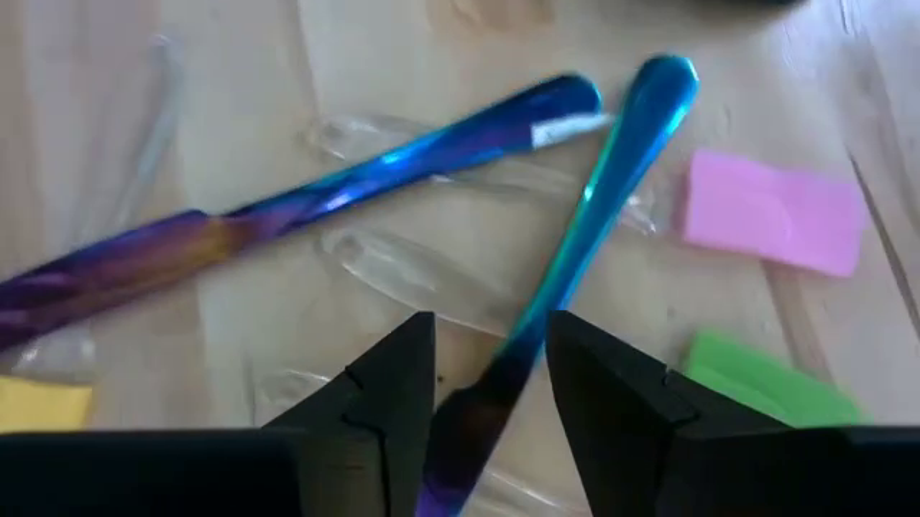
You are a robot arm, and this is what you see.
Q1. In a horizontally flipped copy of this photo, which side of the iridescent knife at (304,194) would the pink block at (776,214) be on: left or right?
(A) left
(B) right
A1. (A)

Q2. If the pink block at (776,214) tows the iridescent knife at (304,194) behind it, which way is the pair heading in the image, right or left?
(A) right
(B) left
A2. (A)

